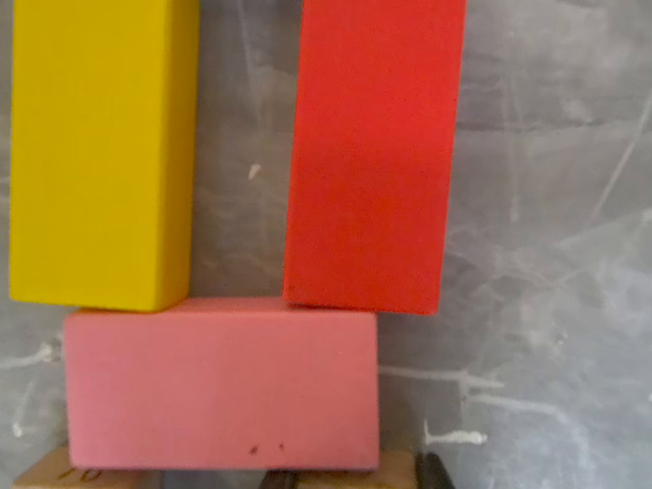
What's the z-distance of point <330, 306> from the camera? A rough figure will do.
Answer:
Approximately 0.09 m
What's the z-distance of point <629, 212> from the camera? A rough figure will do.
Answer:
Approximately 0.09 m
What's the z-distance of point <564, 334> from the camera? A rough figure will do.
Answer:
Approximately 0.09 m
